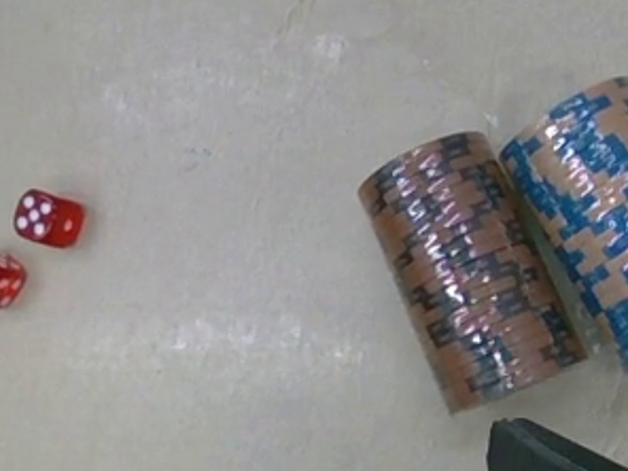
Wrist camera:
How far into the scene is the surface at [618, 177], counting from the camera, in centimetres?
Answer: 23.3 centimetres
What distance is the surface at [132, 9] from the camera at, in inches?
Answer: 13.0 inches
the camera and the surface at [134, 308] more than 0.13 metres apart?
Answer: yes
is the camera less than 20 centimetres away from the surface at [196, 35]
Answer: no
